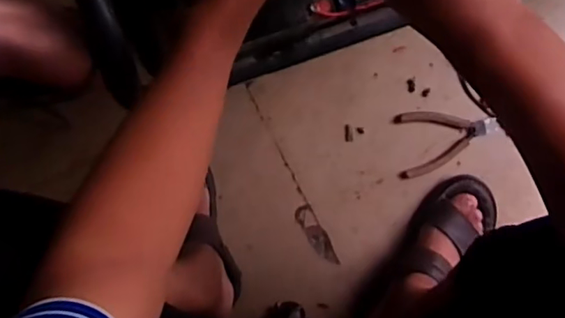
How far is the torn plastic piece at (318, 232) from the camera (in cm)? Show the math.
Edge pixels: (299, 206), (335, 264)
Physical size ≈ 10.8 cm
Apparent size = √((335 - 299)² + (264 - 206)²) = 68 px
Focal length ≈ 550 px
Depth = focal length × physical size / apparent size = 550 × 10.8 / 68 = 87.4 cm
